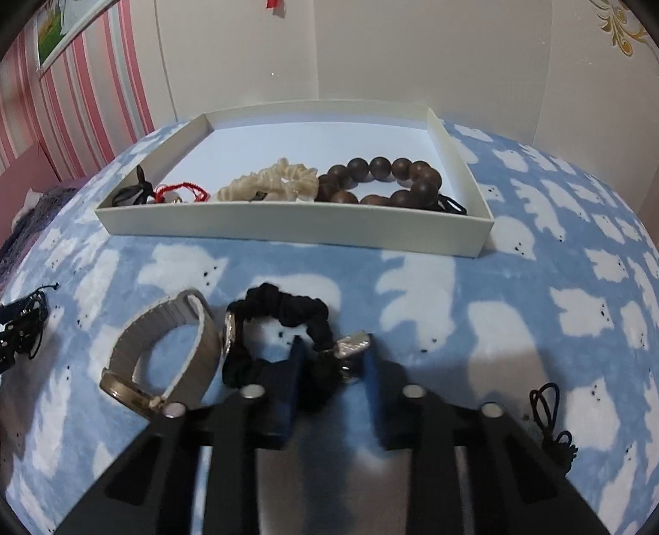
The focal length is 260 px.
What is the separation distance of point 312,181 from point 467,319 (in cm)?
12.8

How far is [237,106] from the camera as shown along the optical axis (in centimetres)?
40.4

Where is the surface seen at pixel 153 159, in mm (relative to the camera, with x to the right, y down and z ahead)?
(-206, -127, 239)

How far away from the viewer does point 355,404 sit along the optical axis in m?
0.104

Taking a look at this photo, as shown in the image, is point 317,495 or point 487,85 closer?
point 317,495

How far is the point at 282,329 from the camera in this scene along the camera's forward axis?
0.426ft

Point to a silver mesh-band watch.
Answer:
(159,352)

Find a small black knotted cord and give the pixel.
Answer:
(549, 416)

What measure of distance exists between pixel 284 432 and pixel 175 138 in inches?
13.91

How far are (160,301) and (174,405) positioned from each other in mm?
79

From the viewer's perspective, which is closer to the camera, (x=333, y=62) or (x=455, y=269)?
(x=455, y=269)

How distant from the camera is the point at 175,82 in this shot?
1.191ft

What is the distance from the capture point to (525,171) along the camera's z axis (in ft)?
0.813

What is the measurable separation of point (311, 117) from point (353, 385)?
13.13 inches

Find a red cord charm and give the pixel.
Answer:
[181, 191]

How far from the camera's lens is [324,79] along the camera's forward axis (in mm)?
350

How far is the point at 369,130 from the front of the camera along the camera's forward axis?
0.296 metres

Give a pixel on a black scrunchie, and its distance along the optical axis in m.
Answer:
[288,309], 0.124 m

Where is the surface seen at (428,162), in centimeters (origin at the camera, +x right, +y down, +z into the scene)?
(10.3, -11.0, 24.5)

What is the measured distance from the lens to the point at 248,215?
6.17 inches

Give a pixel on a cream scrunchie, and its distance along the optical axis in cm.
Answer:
(271, 185), 16.7 cm

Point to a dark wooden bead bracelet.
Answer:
(382, 180)

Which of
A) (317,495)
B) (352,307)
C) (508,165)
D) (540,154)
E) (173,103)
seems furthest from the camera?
(173,103)
